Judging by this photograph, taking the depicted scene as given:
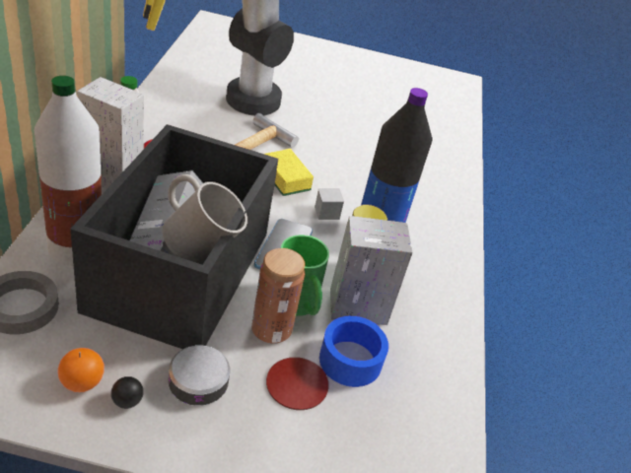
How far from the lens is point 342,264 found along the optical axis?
3.539 feet

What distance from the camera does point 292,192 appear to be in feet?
4.447

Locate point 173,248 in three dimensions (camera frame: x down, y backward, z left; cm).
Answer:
(1.8, -100.5, 20.6)

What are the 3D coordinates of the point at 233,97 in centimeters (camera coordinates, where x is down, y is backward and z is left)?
(-30.8, -153.8, 18.2)

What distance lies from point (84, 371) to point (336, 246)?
20.22 inches

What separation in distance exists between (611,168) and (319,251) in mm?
2450

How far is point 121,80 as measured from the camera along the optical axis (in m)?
1.285

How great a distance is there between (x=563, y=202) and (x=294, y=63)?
1565mm

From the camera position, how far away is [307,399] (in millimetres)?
998

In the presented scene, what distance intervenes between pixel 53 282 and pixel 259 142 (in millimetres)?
551

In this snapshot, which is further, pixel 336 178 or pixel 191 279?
pixel 336 178

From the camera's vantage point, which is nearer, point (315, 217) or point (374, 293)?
point (374, 293)

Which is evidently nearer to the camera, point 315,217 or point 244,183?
point 244,183

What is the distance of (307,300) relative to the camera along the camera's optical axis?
1.101 m

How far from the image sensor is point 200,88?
160.4cm

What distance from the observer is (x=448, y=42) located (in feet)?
12.721

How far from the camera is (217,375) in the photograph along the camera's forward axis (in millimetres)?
966
